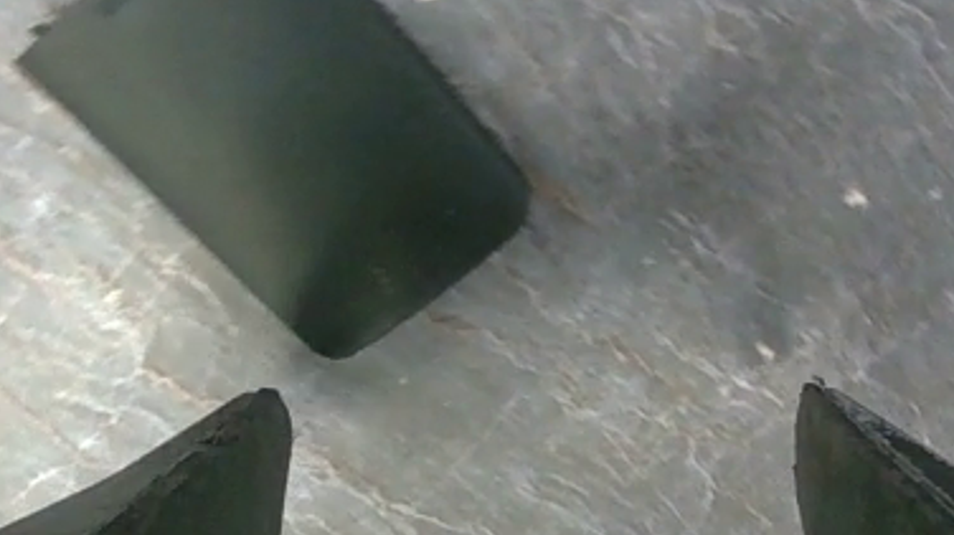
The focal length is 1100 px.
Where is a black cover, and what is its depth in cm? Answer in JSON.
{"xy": [227, 59], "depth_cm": 13.4}
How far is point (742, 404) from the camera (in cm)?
16.4
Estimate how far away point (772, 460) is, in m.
0.169
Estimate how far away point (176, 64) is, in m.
0.134
